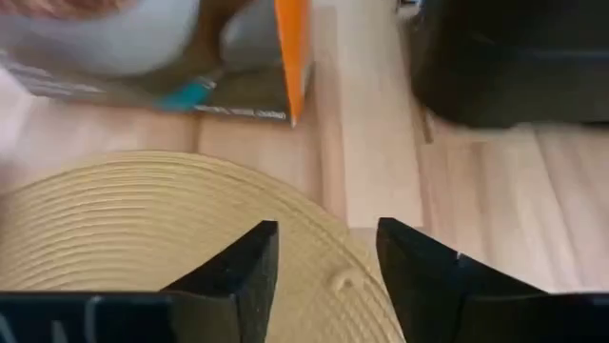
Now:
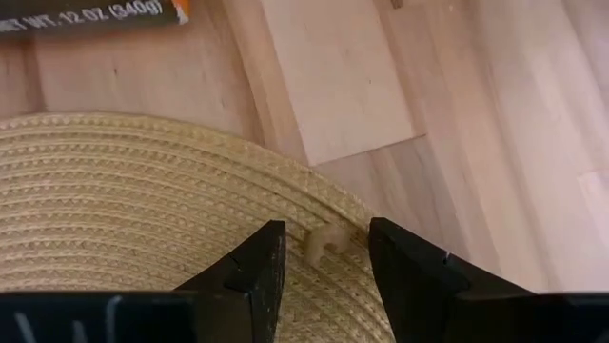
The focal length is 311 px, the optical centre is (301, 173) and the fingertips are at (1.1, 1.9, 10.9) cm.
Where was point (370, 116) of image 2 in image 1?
[395, 206]
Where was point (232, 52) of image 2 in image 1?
[316, 149]
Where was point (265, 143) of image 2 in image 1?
[323, 206]
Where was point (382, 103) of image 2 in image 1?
[405, 199]
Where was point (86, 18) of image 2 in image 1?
[243, 113]
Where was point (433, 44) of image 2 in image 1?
[448, 171]
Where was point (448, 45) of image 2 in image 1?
[458, 174]
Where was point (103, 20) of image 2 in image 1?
[251, 116]
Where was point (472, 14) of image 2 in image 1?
[478, 159]
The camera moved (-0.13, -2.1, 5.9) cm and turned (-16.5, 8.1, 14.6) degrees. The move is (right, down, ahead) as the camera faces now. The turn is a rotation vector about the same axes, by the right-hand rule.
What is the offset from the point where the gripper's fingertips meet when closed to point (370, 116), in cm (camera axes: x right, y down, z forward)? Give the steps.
In image 1: (395, 206)
Lens distortion: small
With the camera's turn undone = (395, 206) rotated by (16.5, -8.1, -14.6) degrees = (344, 98)
Shift in x = 344 − 370 = -26 px
Pixels from centre = 344 − 301 = 43 px
Depth = (focal length × move right − pixels from centre × move ahead) / shift = (311 × (-0.13) − 43 × 5.9) / (-26) = (-40.43 − 253.7) / (-26) = -294.13 / (-26) = 11.3 cm
Right of the camera = (x − centre x) × depth / focal length = (370 − 301) × 11.3 / 311 = 2.5 cm
Down from the camera = (y − centre y) × depth / focal length = (116 − 173) × 11.3 / 311 = -2.1 cm
Offset = (right, down, depth) − fingertips = (2.5, -2.1, 11.3) − (1.1, 1.9, 10.9) = (1.4, -4.0, 0.4) cm
Is that point where the fingertips would close? no
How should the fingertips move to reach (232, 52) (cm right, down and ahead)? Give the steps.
In image 1: (316, 149)
Lens distortion: small
With the camera's turn undone = (316, 149) rotated by (16.5, -8.1, -14.6) degrees = (253, 57)
Shift in x = 253 − 232 = 21 px
Pixels from centre = 253 − 301 = -48 px
Depth = (focal length × move right − pixels from centre × move ahead) / shift = (311 × (-0.13) − (-48) × 5.9) / 21 = (-40.43 − (-283.2)) / 21 = 242.77 / 21 = 11.6 cm
Right of the camera = (x − centre x) × depth / focal length = (232 − 301) × 11.6 / 311 = -2.6 cm
Down from the camera = (y − centre y) × depth / focal length = (52 − 173) × 11.6 / 311 = -4.5 cm
Offset = (right, down, depth) − fingertips = (-2.6, -4.5, 11.6) − (1.1, 1.9, 10.9) = (-3.7, -6.4, 0.7) cm
Is that point where the fingertips would close? no
